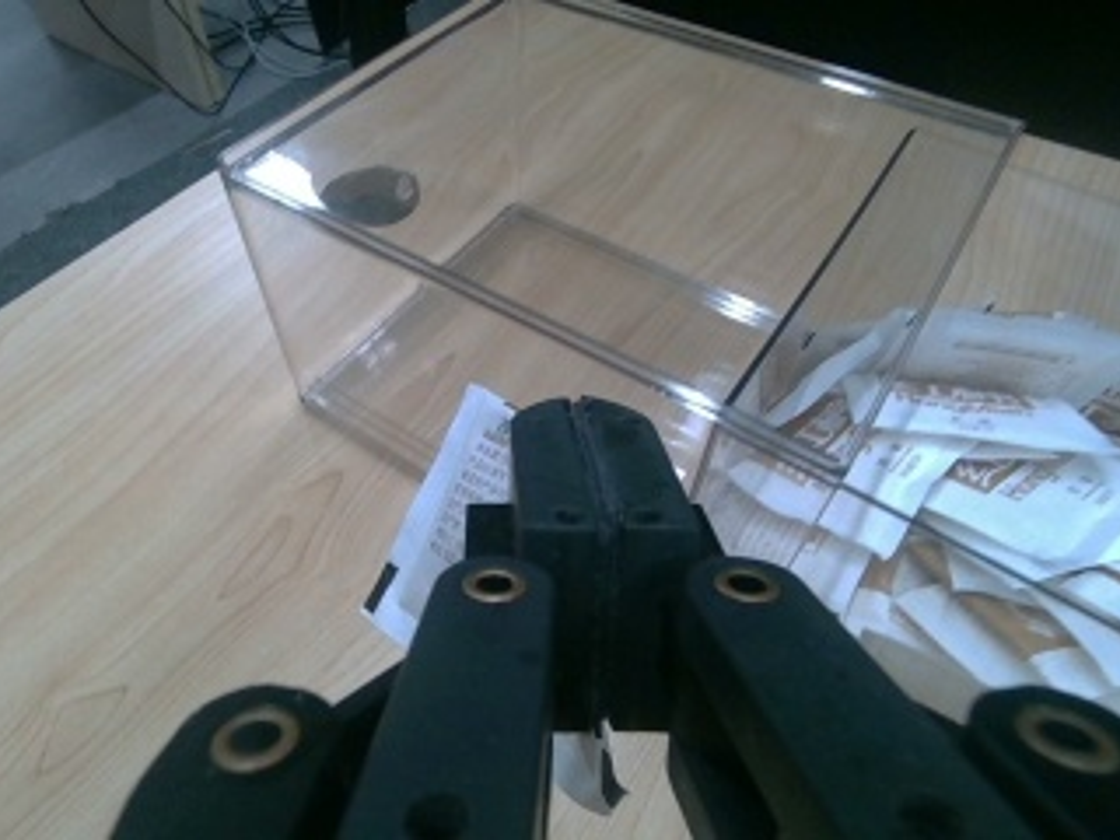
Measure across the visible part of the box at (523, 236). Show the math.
Real size ~ 20.4 cm
Edge pixels: (244, 229), (958, 247)
Apparent size = sqrt((958 - 244)**2 + (247 - 229)**2) = 714 px
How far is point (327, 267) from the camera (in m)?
0.221
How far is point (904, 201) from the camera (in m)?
0.220
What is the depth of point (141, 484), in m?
0.284
